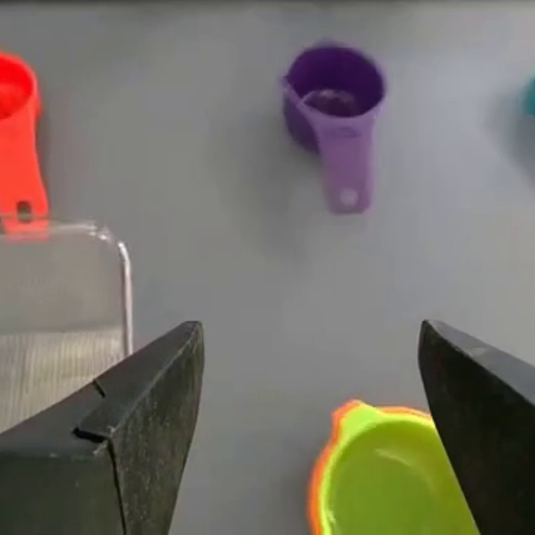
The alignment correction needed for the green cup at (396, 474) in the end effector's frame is 2.0 inches right and 5.4 inches down.
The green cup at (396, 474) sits 7.2 inches from the gripper's fingertips.
